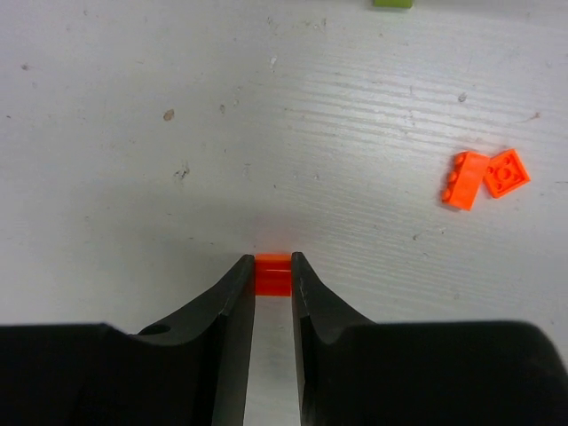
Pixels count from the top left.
Input: Does the small orange-red plastic brick @ [506, 175] measure more than 4 cm in width? Return a boolean.
Output: False
Input: In the picture, would the small orange-red lego @ [272, 268] be moved right or left to get to the small orange-red plastic brick @ [506, 175]?
Output: Right.
Input: To land on the small orange-red plastic brick @ [506, 175], should the small orange-red lego @ [272, 268] move up or down on screen?
Output: Up.
